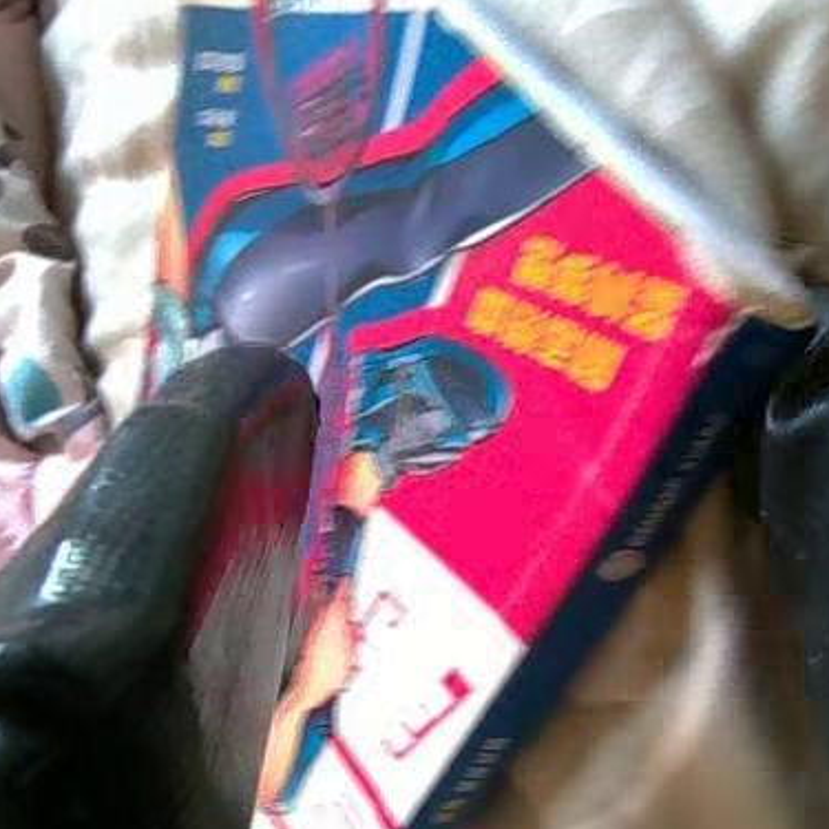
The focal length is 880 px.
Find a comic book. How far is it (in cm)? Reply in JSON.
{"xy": [538, 385], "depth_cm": 10.3}
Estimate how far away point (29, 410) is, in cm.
30.1
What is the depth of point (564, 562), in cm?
10.0
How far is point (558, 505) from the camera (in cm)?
10.0
